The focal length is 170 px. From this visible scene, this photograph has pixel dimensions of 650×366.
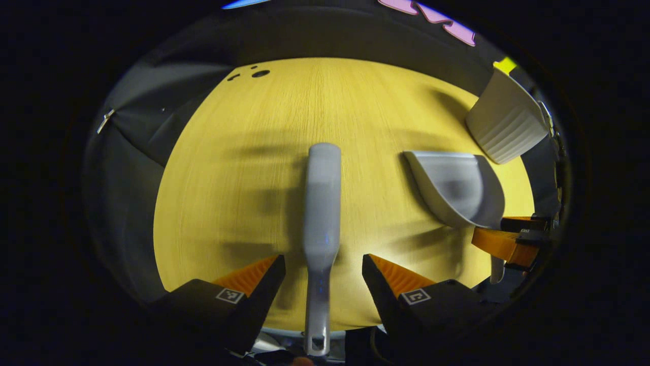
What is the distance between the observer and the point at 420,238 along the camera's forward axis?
0.173 metres

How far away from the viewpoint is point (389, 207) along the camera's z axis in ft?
0.620

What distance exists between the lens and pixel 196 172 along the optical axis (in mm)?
200

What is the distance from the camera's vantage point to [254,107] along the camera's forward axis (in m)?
0.251

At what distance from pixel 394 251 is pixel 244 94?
41.2 cm

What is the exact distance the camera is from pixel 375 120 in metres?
0.249

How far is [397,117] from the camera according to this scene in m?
0.257

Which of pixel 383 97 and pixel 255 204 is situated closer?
pixel 255 204

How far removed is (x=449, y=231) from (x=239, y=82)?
54.9 cm

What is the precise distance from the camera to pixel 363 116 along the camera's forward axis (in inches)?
9.90

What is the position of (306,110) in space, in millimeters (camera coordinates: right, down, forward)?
(-30, -146, 249)

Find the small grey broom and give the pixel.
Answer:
[322,214]

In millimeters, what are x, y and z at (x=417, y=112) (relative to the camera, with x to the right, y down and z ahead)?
(193, -173, 266)

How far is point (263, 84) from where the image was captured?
276mm

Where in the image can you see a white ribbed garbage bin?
[508, 122]

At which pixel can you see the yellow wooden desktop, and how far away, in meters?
[356, 101], 0.264 meters

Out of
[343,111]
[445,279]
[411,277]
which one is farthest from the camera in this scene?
[343,111]

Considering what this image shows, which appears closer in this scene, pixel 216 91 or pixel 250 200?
pixel 250 200

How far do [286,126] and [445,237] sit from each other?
302mm

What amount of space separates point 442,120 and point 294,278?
0.426 meters

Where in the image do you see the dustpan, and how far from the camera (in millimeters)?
(457, 188), 200 millimeters
